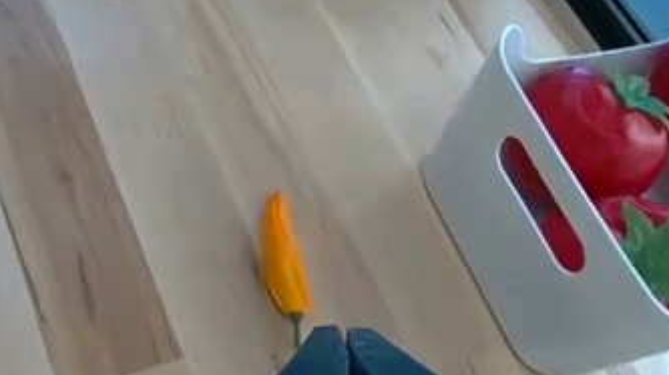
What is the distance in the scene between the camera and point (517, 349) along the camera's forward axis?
28.0 cm

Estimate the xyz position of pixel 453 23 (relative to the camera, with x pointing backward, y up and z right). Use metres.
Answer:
(-0.390, 0.094, 0.068)

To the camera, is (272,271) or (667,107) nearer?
(272,271)

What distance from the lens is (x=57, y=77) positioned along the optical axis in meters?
0.273

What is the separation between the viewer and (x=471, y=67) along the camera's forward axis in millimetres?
375

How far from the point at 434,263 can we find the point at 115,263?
0.454 feet

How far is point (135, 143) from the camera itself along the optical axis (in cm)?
27.0

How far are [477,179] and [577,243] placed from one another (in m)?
0.051

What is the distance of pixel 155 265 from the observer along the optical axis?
0.244 meters

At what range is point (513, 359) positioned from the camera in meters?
0.281

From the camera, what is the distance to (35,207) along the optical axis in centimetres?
23.9

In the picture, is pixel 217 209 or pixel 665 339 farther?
pixel 217 209

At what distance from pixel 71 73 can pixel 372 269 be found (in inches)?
6.05

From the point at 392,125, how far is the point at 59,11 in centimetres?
16.4

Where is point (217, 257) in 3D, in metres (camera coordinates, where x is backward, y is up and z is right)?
(-0.255, -0.028, -0.046)

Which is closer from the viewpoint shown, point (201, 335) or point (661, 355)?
point (201, 335)

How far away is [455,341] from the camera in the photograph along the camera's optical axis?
275mm

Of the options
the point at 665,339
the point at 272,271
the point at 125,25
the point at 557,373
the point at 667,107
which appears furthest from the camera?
the point at 667,107

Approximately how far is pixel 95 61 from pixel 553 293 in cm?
21.4

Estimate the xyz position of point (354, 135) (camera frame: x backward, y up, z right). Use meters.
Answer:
(-0.317, 0.024, 0.009)

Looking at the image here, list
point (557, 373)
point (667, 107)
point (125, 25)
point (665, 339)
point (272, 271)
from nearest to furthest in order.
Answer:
point (665, 339), point (272, 271), point (557, 373), point (125, 25), point (667, 107)

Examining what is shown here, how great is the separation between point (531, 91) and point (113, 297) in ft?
0.657

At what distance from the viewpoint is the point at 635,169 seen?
11.08 inches
